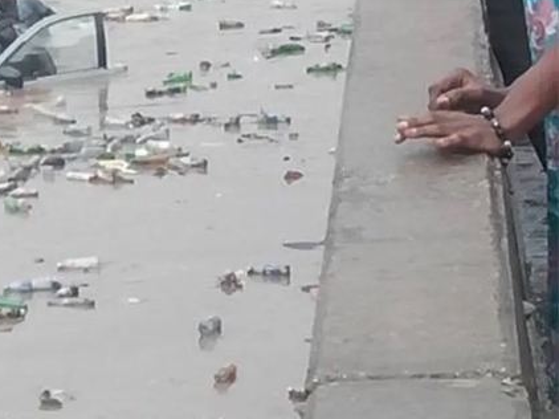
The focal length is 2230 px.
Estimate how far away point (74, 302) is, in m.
11.945
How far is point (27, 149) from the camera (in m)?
16.172
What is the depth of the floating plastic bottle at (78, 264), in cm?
1277.3
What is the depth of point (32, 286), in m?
12.258
